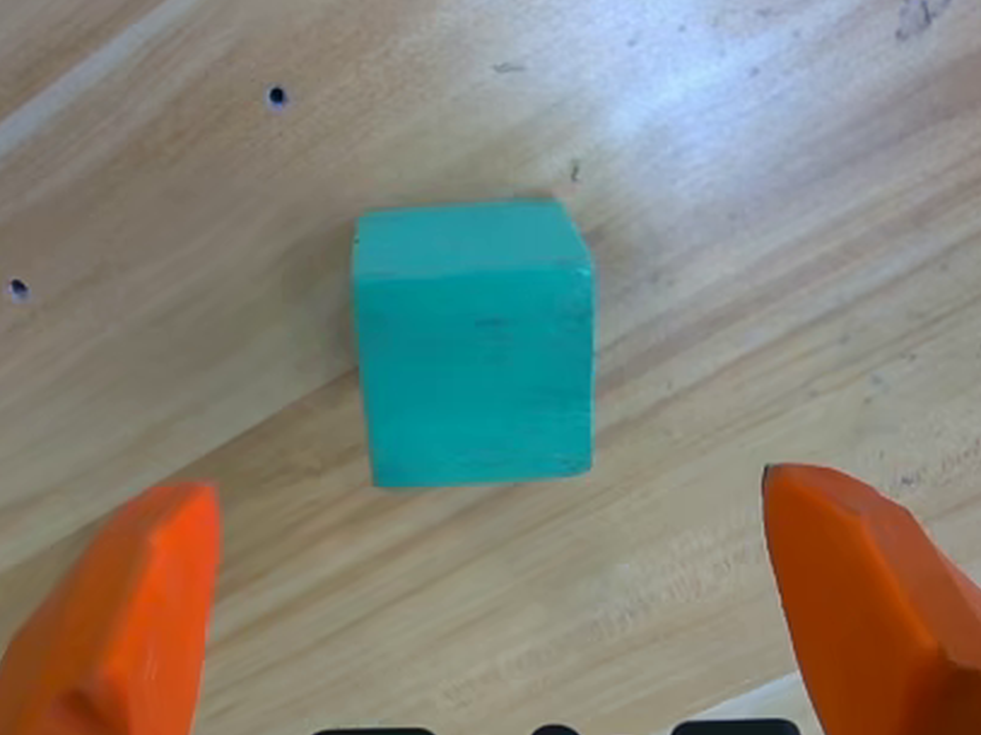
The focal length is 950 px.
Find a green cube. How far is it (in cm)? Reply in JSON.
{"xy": [471, 343], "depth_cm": 16.0}
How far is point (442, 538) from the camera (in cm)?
23.0
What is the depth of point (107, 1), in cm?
16.8
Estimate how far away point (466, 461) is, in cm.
17.2
